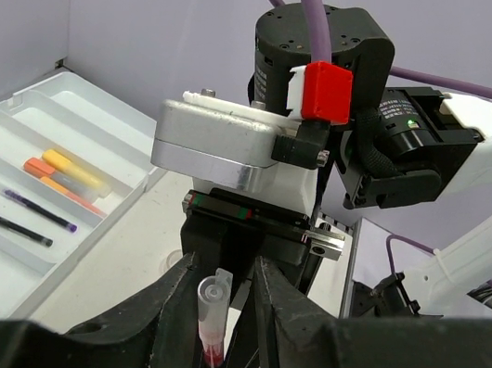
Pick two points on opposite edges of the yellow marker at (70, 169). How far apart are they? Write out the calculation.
True size ≈ 11.8 cm
Edges: (44, 152), (108, 193)
Size in pixels = √((108 − 44)² + (193 − 152)²) = 76 px
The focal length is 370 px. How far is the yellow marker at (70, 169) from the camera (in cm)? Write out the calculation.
Depth = focal length × true size / size in pixels = 370 × 11.8 / 76 = 57.4 cm
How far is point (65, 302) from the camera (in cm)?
46.3
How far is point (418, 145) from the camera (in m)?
0.23
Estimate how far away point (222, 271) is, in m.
0.17
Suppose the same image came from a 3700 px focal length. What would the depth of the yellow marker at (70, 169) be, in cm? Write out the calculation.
Depth = focal length × true size / size in pixels = 3700 × 11.8 / 76 = 574.5 cm
